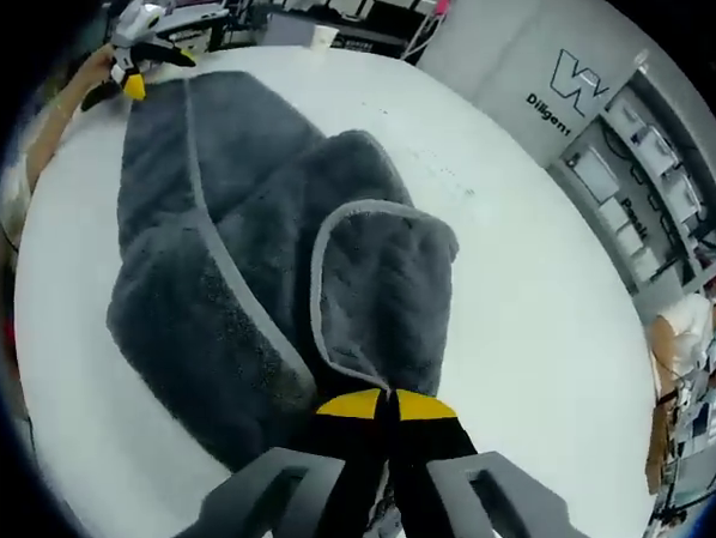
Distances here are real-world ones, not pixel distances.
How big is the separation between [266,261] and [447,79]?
2.691m

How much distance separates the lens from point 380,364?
0.429 feet

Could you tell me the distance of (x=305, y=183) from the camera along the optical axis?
0.597 ft

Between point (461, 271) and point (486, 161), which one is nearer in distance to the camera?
point (461, 271)

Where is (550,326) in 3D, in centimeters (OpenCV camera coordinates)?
(23.2, 7.0, 23.8)

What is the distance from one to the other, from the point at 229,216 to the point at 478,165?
395 millimetres

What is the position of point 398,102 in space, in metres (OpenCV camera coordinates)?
(0.073, -0.333, 0.422)

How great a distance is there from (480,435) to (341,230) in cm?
18.7

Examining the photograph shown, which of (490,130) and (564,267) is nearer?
(564,267)

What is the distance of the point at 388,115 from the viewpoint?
14.42 inches

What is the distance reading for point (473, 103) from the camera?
187.6cm

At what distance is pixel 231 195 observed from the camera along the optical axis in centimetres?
18.4

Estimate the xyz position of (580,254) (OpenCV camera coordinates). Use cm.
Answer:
(47.3, -3.5, 38.9)

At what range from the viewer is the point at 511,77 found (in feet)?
4.851

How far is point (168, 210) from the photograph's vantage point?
0.156 metres

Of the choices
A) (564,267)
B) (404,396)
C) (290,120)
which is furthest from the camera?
(564,267)

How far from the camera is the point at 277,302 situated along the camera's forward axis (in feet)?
0.448

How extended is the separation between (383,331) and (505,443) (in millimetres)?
155

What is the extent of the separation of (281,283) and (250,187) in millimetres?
106

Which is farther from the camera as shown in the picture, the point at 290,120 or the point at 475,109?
the point at 475,109

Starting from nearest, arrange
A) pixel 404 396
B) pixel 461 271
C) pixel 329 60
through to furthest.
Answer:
1. pixel 404 396
2. pixel 461 271
3. pixel 329 60

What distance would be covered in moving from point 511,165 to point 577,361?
0.433 metres

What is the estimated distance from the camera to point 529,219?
0.353m
